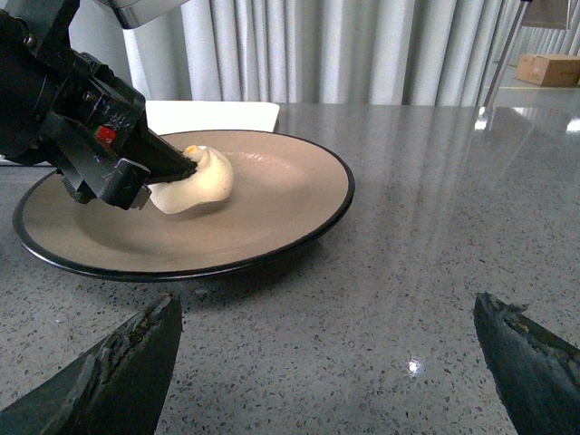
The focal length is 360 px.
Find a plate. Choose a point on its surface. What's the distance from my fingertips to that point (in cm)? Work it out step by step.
Where the fingertips would meet: at (318, 302), depth ≈ 10.0 cm
Plate: at (272, 217), depth ≈ 27.9 cm
Forward = object depth − fingertip depth = 27.9 − 10.0 = 17.9 cm
Right of the fingertips ≈ -2.2 cm
Down from the fingertips ≈ -2.5 cm
Total distance = √(forward² + right² + down²) = √(17.9² + (-2.2)² + (-2.5)²) = 18.2 cm
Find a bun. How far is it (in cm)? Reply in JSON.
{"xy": [204, 179], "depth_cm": 24.3}
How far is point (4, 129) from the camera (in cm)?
17.0
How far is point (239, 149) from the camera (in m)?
0.340
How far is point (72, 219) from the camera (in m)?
0.234
